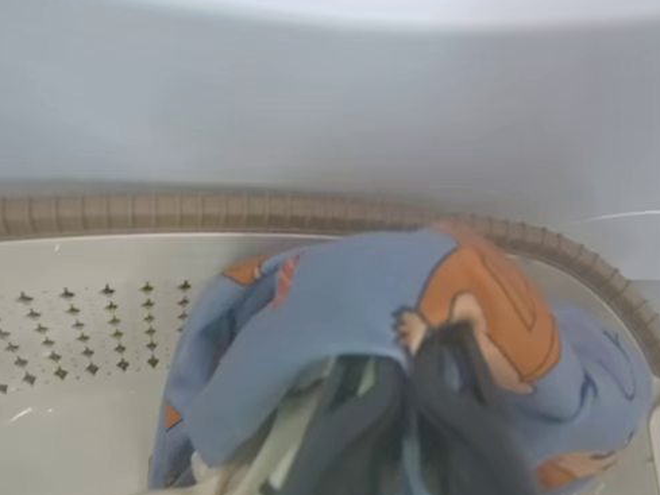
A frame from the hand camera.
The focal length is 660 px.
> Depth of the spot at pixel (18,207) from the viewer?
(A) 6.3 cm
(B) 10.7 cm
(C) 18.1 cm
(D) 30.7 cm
(C)
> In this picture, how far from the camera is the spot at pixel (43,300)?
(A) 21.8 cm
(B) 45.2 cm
(A)
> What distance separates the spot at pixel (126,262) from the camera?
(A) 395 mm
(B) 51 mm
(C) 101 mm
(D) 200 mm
(D)
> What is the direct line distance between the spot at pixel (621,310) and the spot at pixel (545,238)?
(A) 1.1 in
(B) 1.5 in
(B)
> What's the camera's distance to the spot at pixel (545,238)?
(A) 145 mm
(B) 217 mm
(B)
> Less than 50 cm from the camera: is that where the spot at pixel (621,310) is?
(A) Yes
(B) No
(A)
